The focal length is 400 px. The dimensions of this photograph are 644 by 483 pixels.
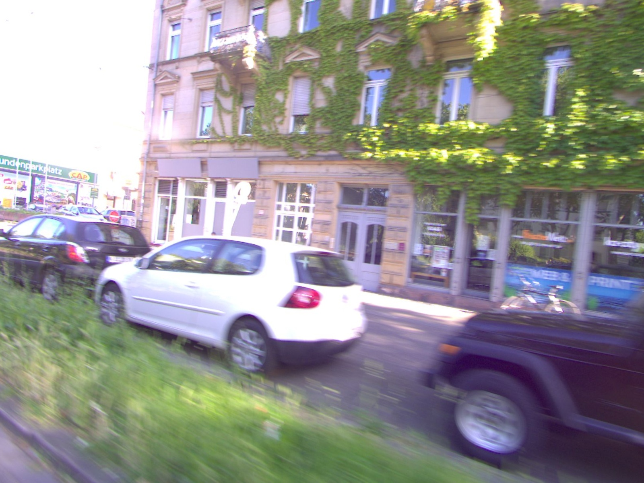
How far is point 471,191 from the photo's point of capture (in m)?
11.0

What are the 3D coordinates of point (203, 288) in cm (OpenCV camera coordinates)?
(-138, 53, 472)

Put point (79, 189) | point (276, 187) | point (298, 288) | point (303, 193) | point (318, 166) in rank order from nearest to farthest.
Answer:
point (298, 288), point (318, 166), point (276, 187), point (303, 193), point (79, 189)

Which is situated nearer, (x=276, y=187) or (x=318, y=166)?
(x=318, y=166)

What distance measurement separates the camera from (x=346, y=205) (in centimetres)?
1422

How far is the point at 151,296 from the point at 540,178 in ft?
30.7

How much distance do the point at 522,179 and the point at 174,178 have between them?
47.9ft

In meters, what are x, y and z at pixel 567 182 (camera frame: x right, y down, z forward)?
(6.06, -1.40, 9.48)

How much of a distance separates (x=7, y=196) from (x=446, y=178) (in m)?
33.2

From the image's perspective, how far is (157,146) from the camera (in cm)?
1912

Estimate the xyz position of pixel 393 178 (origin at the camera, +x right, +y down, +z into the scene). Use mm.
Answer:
(2248, -1879, 12371)

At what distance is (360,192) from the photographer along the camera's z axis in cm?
1479

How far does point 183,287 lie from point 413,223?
861 cm

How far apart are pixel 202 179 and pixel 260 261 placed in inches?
532

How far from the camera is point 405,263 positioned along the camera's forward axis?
12.1 m

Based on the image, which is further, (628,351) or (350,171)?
(350,171)

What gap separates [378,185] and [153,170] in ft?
38.3

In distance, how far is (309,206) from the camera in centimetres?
1454

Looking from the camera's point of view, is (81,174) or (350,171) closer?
(350,171)

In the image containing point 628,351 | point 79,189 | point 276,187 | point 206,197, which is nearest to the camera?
point 628,351

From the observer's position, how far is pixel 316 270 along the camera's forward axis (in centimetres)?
460

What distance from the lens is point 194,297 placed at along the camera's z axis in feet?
15.6

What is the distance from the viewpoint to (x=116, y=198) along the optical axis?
5099cm
